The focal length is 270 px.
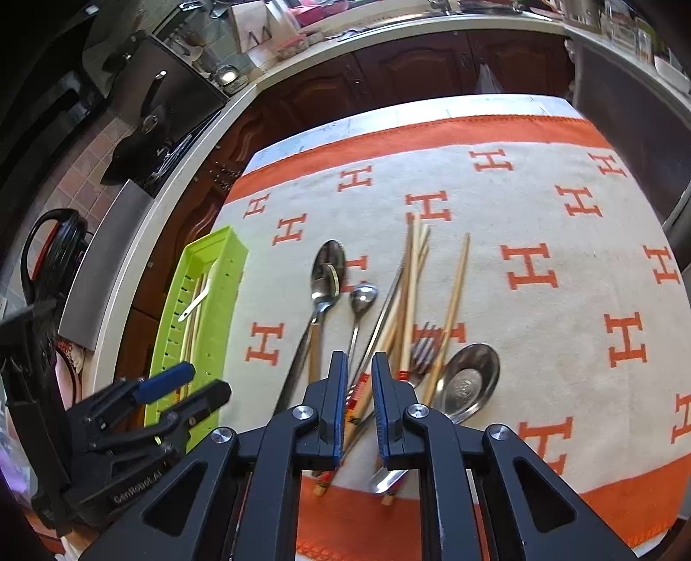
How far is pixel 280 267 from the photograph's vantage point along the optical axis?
0.31 meters

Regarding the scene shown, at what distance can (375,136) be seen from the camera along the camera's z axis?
35.6 centimetres

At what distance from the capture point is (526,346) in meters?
0.17

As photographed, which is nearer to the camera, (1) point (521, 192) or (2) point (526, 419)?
(2) point (526, 419)

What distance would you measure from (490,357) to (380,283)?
4.69 inches

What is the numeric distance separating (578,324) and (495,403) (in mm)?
95

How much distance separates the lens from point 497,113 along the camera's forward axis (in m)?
0.30

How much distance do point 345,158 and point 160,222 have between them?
1.282 ft

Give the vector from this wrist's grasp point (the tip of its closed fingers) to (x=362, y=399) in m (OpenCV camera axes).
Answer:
(0.003, 0.045, 0.067)

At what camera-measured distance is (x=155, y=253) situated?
0.42m

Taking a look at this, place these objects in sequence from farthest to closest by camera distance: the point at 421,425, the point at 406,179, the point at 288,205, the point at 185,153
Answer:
the point at 185,153 → the point at 288,205 → the point at 406,179 → the point at 421,425

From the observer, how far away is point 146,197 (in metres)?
0.42

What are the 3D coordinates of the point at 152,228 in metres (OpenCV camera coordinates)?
(-0.406, -0.133, 0.396)

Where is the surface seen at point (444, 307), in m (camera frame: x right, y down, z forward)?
(0.072, 0.010, 0.211)

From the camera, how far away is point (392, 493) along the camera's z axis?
0.16 m

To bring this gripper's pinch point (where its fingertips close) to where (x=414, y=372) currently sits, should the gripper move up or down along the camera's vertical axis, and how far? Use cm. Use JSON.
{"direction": "down", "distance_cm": 2.3}

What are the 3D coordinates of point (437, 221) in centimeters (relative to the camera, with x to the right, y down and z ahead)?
(8.0, -7.4, 24.9)

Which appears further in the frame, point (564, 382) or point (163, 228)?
point (163, 228)

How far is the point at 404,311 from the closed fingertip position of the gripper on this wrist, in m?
0.10

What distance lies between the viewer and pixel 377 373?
105mm

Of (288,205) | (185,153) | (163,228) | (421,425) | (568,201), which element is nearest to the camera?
(421,425)

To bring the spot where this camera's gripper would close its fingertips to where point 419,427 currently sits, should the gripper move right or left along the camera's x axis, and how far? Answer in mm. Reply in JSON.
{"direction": "right", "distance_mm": 18}

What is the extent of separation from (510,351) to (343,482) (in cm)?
16.9

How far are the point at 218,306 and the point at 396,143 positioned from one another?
12.66 inches

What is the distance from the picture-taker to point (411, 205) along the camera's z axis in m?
0.27

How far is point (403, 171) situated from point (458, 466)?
31.7 centimetres
